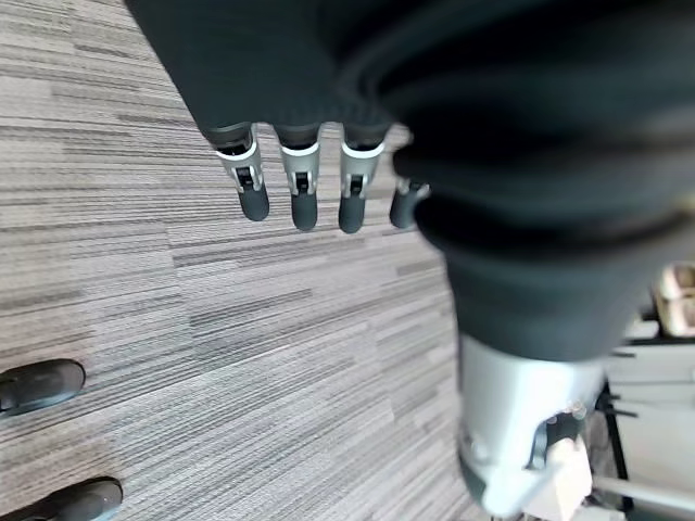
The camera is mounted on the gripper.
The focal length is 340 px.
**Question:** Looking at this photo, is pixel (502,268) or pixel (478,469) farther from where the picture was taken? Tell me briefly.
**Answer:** Pixel (478,469), it's more distant.

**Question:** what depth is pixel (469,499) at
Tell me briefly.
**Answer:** 99.0 cm.

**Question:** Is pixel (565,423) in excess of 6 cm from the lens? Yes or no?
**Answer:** yes

